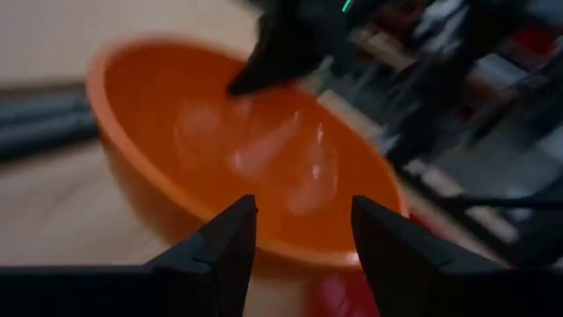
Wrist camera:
[request] From where this photo was taken, how far away is the surface at (120, 15)? Answer in millimetres. Roughly is fine.
[reply] roughly 653 mm
[request] Distance, the surface at (17, 33) to the surface at (18, 47)? Answer in millimetres. Roughly is fine.
[reply] roughly 45 mm
[request] What's the range from the camera to the surface at (47, 40)? Answer in millimetres. Roughly is fine.
[reply] roughly 473 mm
[request] Depth estimate for the surface at (427, 283), please. Answer in millimetres. Roughly is fine.
[reply] roughly 62 mm
[request] Could you estimate how far the surface at (497, 232) is from the camera? Answer in millimetres. Roughly is fine.
[reply] roughly 704 mm
[request] checking depth order, the surface at (87, 19) or the surface at (17, 33) nearer the camera?
[reply] the surface at (17, 33)
